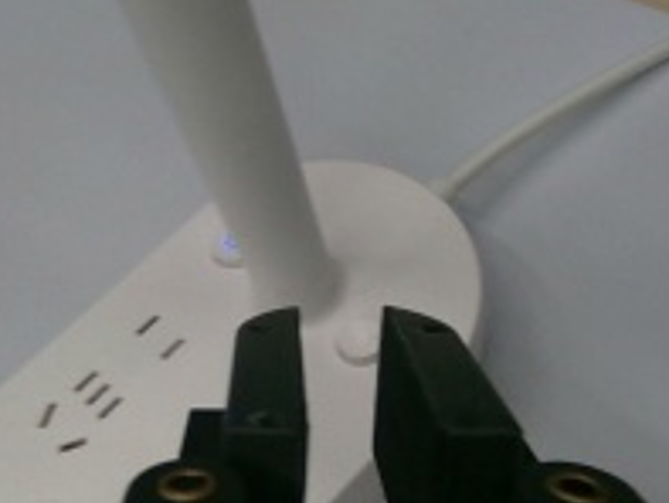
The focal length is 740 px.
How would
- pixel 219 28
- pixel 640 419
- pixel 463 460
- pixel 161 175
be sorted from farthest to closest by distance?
pixel 161 175 > pixel 640 419 > pixel 219 28 > pixel 463 460

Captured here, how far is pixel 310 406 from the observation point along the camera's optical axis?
0.190 meters

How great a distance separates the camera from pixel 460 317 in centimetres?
19.8

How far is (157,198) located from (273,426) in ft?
0.724

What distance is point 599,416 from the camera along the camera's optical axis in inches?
8.16

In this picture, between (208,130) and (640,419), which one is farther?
(640,419)

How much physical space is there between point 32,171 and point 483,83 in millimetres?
187

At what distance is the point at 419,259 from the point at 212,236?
65 millimetres

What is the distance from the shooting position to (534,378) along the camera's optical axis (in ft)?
0.712

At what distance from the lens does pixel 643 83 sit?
274 mm

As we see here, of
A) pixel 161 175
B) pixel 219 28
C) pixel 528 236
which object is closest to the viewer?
pixel 219 28

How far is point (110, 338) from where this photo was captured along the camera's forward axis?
8.41 inches

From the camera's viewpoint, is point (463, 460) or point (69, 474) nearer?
point (463, 460)

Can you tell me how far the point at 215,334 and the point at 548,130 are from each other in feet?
0.461

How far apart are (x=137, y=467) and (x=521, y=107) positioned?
0.603ft

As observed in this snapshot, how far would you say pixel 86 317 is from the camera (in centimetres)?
22.0

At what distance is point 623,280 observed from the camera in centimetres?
23.1

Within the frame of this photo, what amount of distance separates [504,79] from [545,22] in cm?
3.3

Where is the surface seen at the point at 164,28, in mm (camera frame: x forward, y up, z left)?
(129, 38, 30)

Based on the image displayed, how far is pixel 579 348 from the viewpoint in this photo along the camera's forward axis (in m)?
0.220

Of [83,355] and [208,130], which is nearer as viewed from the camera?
[208,130]

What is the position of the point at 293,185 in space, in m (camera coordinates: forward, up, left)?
(0.168, 0.015, 0.010)

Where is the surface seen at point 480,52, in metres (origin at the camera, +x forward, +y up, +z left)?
(0.297, 0.076, -0.055)
